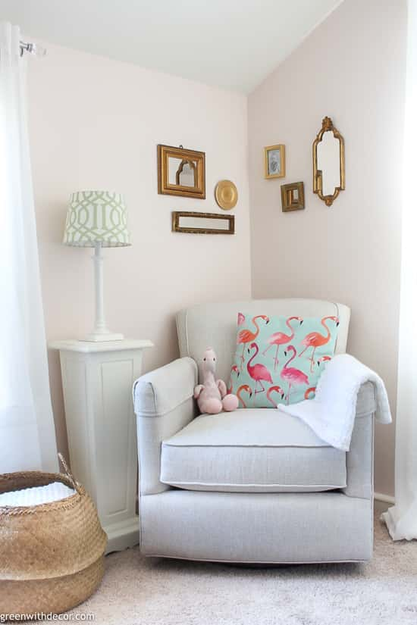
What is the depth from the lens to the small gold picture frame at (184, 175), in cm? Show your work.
Edges: (181, 146), (181, 197)
Physical size parallel to the image plane ~ 24.7 cm
Size in pixels = 197 - 146 = 51 px
Focal length ~ 630 px
Distance from the camera = focal length * physical size / size in pixels = 630 * 24.7 / 51 = 305.1 cm
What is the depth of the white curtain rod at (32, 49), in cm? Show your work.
Edges: (19, 50), (45, 49)
Physical size parallel to the image plane ~ 9.8 cm
Size in pixels = sqrt((45 - 19)**2 + (50 - 49)**2) = 26 px
Distance from the camera = focal length * physical size / size in pixels = 630 * 9.8 / 26 = 237.5 cm
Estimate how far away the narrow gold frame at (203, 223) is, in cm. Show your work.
Edges: (171, 221), (234, 225)
Physical size parallel to the image plane ~ 31.8 cm
Size in pixels = sqrt((234 - 171)**2 + (225 - 221)**2) = 63 px
Distance from the camera = focal length * physical size / size in pixels = 630 * 31.8 / 63 = 318.0 cm
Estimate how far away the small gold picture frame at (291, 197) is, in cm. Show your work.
Edges: (293, 182), (293, 211)
Physical size parallel to the image plane ~ 14.5 cm
Size in pixels = 211 - 182 = 29 px
Distance from the camera = focal length * physical size / size in pixels = 630 * 14.5 / 29 = 315.0 cm
